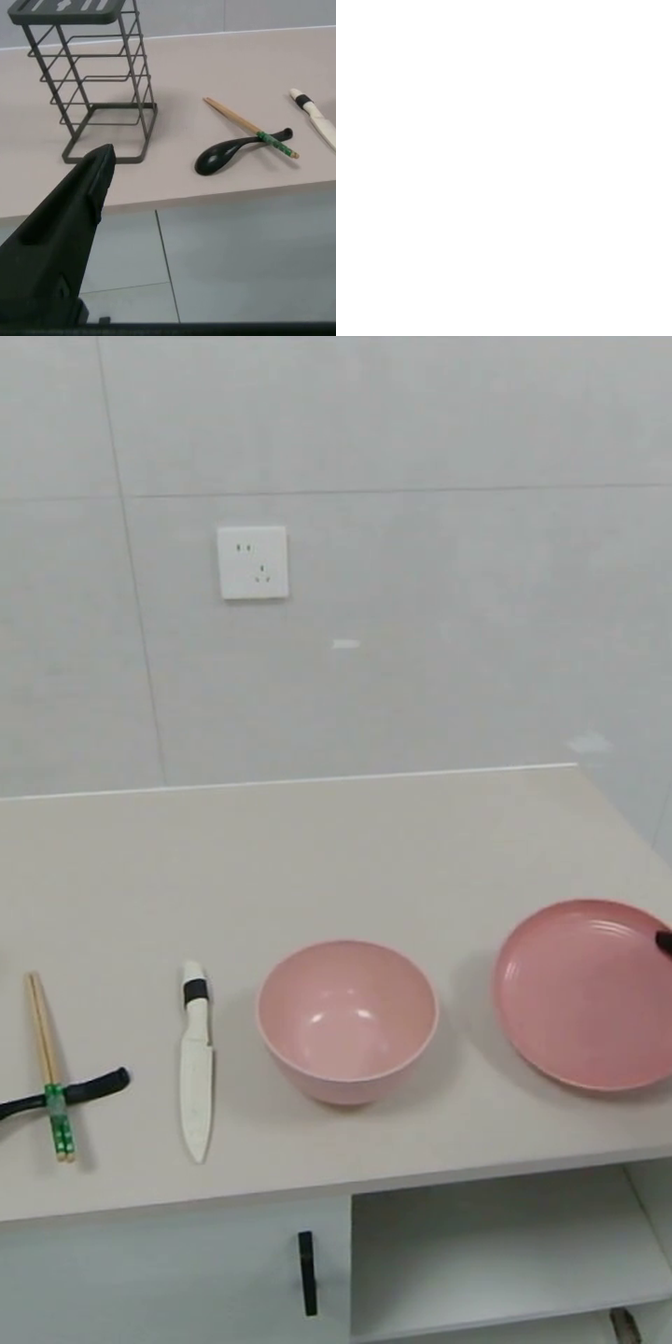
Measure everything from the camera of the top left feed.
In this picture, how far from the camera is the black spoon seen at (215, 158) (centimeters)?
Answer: 40.5 centimeters
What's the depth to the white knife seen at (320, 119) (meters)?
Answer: 0.464 meters
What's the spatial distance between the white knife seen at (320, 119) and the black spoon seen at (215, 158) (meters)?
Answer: 0.202 meters
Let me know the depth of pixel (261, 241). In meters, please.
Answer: 0.474 meters
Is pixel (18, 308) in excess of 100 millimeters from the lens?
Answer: No
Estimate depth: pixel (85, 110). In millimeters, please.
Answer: 565 millimeters
